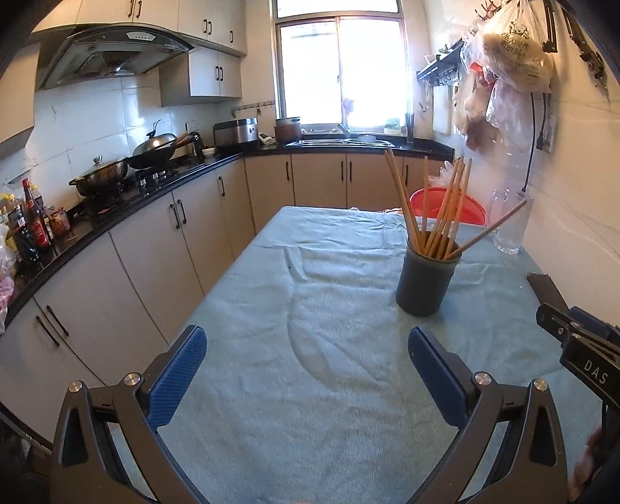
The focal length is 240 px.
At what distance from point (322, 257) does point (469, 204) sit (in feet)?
2.570

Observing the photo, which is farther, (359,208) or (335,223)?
(359,208)

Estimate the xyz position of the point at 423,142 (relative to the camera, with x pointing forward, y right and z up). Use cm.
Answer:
(156.0, 90.9, 91.2)

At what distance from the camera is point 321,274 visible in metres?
0.405

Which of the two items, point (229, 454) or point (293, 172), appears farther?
point (293, 172)

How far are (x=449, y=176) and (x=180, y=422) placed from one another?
1390 millimetres

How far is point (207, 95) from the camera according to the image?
1296mm

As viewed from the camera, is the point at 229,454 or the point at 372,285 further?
the point at 372,285

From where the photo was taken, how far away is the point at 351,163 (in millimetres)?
1397

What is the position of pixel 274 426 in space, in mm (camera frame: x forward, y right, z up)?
(193, -33, -168)

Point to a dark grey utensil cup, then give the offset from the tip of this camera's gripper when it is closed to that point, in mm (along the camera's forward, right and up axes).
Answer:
(425, 280), offset (149, 151, 6)

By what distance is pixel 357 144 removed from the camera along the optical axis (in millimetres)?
1370

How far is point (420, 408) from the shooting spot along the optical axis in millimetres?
197

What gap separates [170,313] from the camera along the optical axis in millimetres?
991

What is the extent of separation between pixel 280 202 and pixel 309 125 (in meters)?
0.815

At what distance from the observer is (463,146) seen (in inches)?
40.20

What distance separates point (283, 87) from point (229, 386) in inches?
87.18

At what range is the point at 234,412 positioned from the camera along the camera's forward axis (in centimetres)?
20.5
